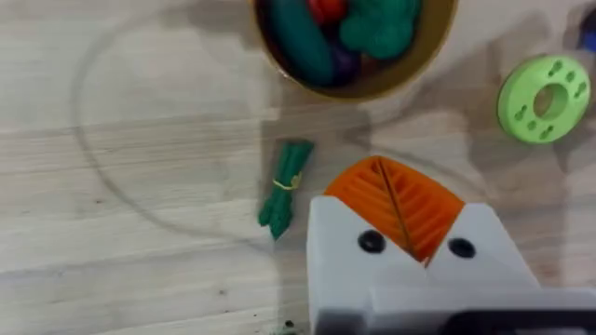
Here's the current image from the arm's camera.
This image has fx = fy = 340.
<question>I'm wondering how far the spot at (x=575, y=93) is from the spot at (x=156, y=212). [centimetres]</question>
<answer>Between the spot at (x=156, y=212) and the spot at (x=575, y=93), the distance is 42.6 centimetres.</answer>
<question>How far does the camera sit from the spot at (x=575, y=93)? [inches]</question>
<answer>Looking through the camera, the spot at (x=575, y=93) is about 13.0 inches away.</answer>
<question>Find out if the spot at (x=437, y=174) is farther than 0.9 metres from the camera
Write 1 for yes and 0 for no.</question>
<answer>0</answer>
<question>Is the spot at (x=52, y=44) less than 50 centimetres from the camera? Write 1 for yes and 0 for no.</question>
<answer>1</answer>
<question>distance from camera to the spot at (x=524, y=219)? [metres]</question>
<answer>The camera sees the spot at (x=524, y=219) at a depth of 0.388 metres.</answer>
